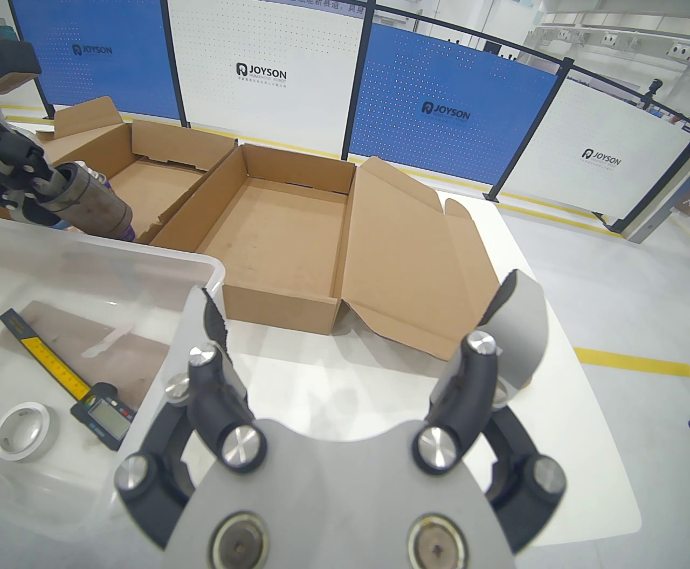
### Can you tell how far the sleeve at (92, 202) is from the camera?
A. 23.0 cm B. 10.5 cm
A.

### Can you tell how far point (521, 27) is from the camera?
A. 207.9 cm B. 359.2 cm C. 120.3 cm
A.

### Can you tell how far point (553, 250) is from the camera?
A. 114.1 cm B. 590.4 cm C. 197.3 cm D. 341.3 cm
C.

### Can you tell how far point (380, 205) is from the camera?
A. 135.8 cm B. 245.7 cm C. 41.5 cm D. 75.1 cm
C.

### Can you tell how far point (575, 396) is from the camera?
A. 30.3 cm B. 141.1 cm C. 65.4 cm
A.

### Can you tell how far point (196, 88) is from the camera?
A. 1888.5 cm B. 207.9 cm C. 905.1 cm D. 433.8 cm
B.

